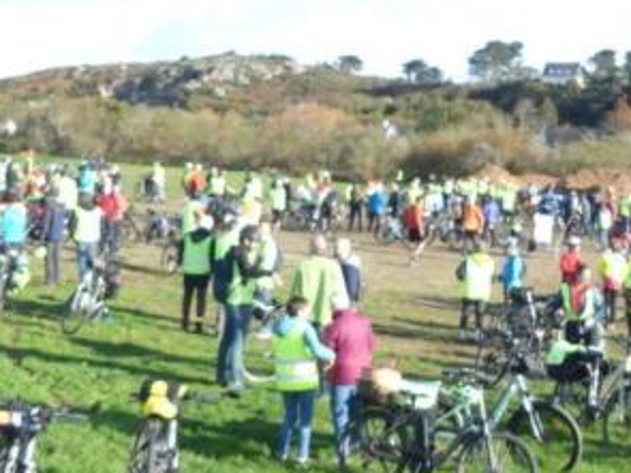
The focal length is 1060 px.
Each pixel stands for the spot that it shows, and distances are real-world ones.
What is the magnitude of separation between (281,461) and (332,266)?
2332 millimetres

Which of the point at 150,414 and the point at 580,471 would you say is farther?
the point at 580,471

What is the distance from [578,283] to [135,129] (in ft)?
211

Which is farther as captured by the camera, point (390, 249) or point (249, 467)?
point (390, 249)

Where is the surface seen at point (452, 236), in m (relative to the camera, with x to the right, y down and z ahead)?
(3.84, 0.00, 29.54)

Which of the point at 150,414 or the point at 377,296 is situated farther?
the point at 377,296

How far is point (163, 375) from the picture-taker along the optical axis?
1297 cm

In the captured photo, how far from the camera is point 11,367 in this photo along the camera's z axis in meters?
13.0

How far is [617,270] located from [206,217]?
643 cm

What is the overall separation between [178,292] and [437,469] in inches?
434

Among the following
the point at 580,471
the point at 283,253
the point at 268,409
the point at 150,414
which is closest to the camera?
the point at 150,414

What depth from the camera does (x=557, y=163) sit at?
204 feet

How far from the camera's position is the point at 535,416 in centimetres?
910

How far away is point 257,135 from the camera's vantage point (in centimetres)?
7178

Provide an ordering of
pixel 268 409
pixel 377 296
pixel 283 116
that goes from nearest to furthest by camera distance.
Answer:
pixel 268 409 → pixel 377 296 → pixel 283 116

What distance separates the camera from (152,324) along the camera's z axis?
16.1 m

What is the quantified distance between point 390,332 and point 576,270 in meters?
3.47

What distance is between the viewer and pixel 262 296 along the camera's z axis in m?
14.4

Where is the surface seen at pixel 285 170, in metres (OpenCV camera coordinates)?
(-1.84, -4.20, 67.26)

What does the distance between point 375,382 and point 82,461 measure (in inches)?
102

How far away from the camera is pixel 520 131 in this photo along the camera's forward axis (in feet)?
218

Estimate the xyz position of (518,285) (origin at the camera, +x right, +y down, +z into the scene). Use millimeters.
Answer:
(3021, 734, 15645)

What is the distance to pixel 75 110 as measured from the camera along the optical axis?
3023 inches
